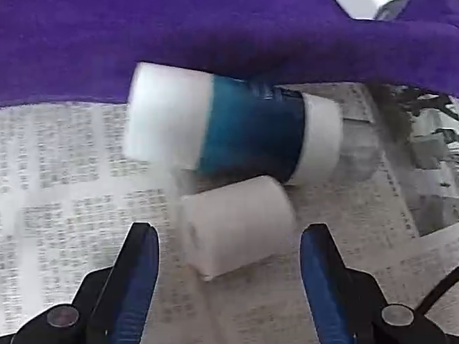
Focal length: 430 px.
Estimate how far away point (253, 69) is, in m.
0.18
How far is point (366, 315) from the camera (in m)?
0.08
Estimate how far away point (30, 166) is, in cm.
15.1
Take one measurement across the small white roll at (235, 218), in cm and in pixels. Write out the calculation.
Real span ≈ 2.8 cm
Endpoints: (227, 186), (248, 264)
Span in the image = √((248 - 227)² + (264 - 186)²) = 81 px
